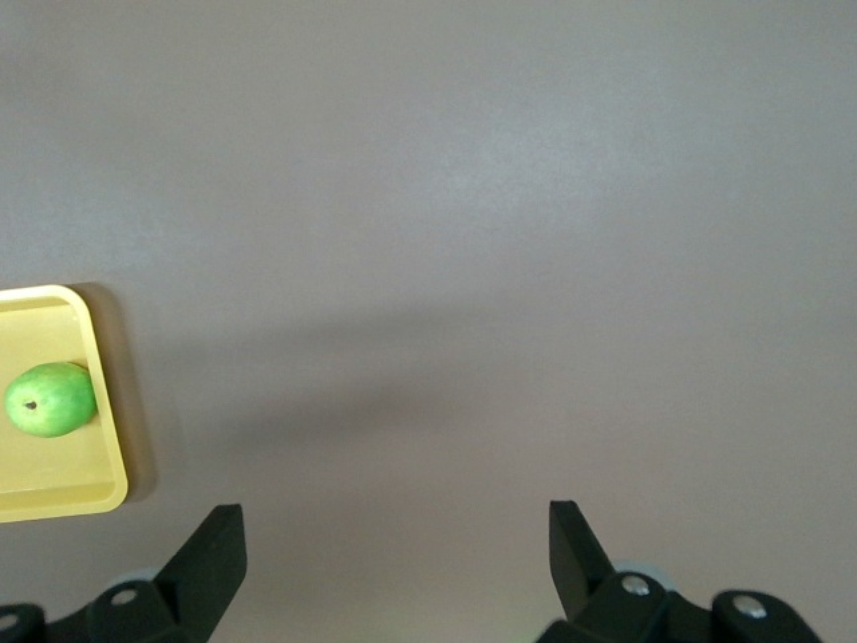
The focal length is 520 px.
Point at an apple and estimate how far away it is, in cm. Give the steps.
Pixel: (50, 399)
Endpoints: (40, 364), (58, 436)
Apparent size = sqrt((58 - 40)^2 + (436 - 364)^2) = 74 px
Real size ≈ 7.8 cm
Distance from the camera = focal length * real size / apparent size = 520 * 7.8 / 74 = 54.8 cm
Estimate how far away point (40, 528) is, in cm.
63.2
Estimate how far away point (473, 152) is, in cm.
53.6
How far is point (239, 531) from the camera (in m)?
0.146
